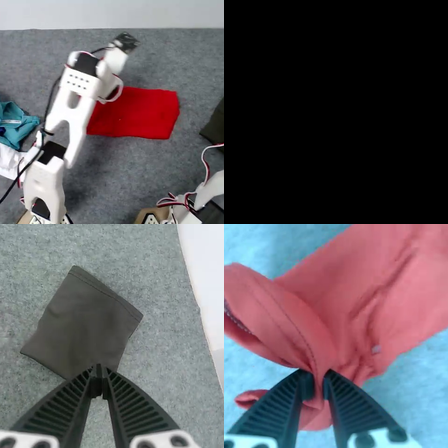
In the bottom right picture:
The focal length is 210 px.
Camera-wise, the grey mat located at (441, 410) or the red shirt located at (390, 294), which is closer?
red shirt
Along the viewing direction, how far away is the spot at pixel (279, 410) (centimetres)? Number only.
9.1
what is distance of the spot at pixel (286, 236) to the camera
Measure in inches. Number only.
8.6
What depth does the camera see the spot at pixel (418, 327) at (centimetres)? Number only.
19.9
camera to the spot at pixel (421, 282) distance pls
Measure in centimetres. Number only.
19.6
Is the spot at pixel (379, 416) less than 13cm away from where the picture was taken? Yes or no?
yes
